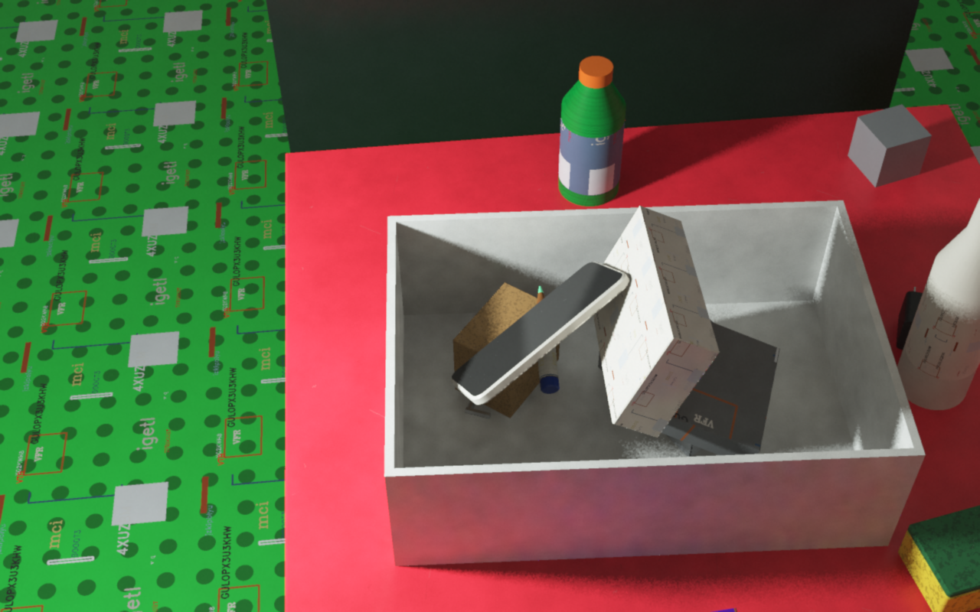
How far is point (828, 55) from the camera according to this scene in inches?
58.58

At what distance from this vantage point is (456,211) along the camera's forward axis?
1264mm

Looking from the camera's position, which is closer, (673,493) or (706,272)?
(673,493)

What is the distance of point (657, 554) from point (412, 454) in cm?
21.3

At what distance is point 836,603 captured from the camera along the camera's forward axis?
38.54 inches

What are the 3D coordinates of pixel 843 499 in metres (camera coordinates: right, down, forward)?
(0.259, 0.142, 0.961)

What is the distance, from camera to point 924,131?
1.261 meters

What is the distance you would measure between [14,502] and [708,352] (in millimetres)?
1255

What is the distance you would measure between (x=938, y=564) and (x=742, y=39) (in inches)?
27.51

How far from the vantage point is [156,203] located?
2.229m

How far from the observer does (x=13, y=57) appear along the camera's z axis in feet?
8.202

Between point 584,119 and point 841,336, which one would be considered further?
point 584,119

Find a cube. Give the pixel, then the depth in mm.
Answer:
(889,145), 1247 mm

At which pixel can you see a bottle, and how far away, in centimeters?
[592,136], 120.1 centimeters

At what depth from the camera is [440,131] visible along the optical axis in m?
1.512

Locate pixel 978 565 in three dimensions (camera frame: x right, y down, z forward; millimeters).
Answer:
(356, 189, 956)

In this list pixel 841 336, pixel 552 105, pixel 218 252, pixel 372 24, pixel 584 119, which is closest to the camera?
pixel 841 336

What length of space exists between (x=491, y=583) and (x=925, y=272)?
511 millimetres

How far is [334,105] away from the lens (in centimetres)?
146.8
